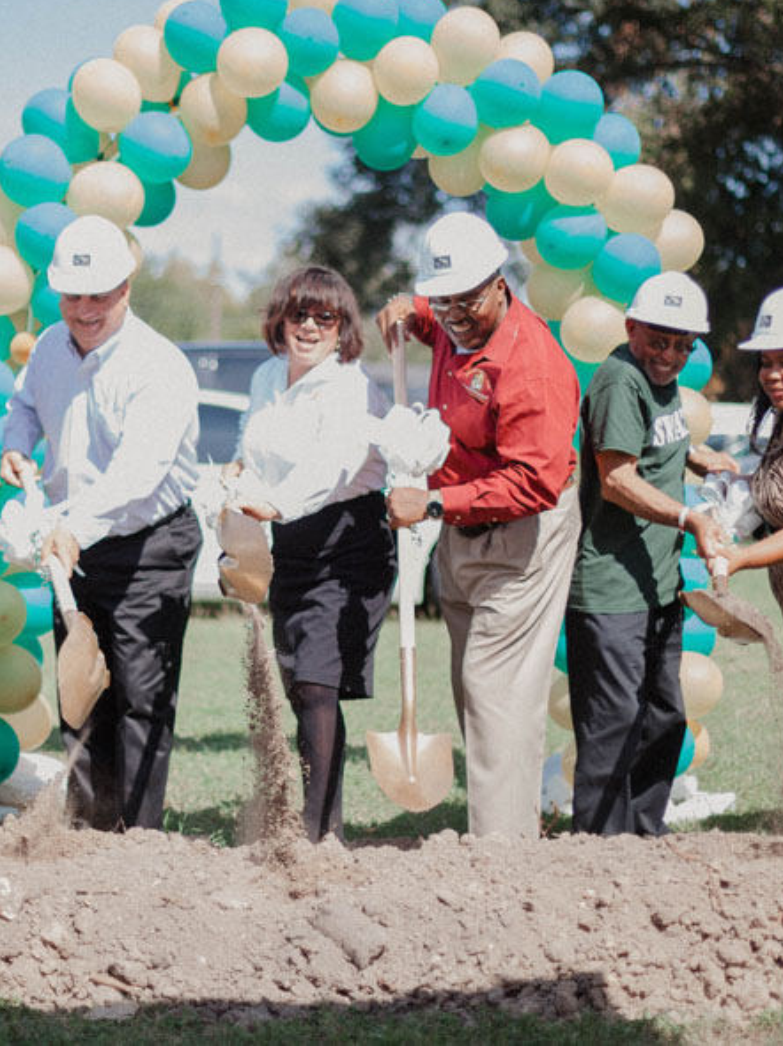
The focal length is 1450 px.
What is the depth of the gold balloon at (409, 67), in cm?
546.9
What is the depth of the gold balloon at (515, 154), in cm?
550.8
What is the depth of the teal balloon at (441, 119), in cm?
550.0
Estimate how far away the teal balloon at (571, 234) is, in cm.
553.1
